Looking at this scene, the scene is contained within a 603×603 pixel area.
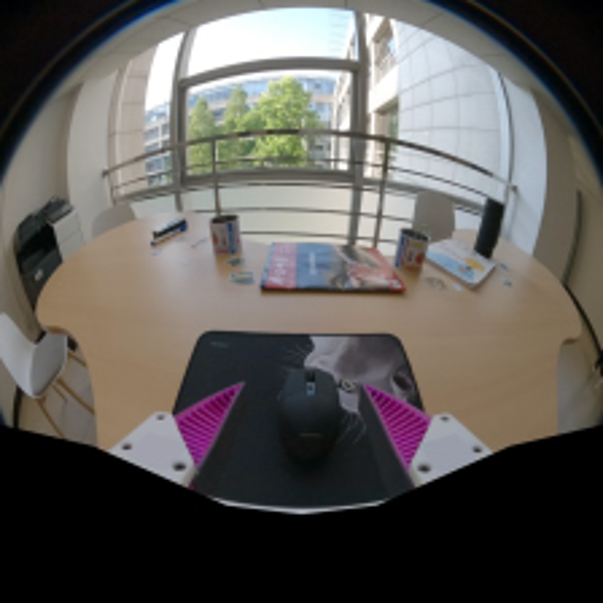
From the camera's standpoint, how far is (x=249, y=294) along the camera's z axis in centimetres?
41.6

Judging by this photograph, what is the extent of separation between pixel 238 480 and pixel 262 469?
0.028 metres

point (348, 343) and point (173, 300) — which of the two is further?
point (173, 300)

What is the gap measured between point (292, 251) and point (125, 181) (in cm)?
244.5

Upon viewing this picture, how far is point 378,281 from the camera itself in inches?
17.73

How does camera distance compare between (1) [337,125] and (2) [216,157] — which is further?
(2) [216,157]

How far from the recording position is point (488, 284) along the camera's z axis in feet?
1.571

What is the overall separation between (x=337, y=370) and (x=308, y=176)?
67.68 inches

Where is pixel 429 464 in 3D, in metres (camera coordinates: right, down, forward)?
(0.048, 0.062, 0.062)

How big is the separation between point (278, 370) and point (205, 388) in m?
0.095

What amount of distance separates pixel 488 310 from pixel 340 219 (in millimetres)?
1592

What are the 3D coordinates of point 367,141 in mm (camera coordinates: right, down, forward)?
(485, -1179, 1397)

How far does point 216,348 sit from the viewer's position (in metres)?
0.308

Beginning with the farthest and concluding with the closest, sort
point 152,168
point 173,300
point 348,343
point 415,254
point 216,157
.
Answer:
point 152,168 → point 216,157 → point 415,254 → point 173,300 → point 348,343

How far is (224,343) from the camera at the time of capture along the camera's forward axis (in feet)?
1.040

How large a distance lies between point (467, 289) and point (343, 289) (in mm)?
312

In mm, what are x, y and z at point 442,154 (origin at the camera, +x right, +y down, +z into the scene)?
(1082, -1121, 1287)

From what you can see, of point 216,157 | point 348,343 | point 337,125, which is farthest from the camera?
point 216,157

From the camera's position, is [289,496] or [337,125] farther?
[337,125]

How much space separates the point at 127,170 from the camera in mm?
1605

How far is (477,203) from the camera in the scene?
1.555 m

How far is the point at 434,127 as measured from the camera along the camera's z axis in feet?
5.345

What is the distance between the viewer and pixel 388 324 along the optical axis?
36.0 cm
